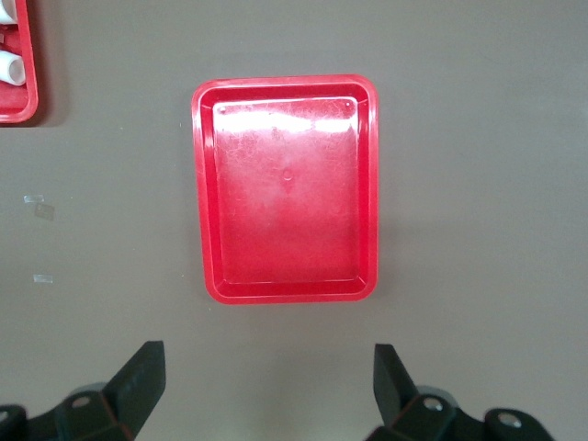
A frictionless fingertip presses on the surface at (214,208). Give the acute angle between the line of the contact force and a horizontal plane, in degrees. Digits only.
22
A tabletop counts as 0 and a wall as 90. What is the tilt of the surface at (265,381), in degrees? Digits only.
0
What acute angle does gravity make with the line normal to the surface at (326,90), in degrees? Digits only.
63
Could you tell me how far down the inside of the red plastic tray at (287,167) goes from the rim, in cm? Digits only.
3
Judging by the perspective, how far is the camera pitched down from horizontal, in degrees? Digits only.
81
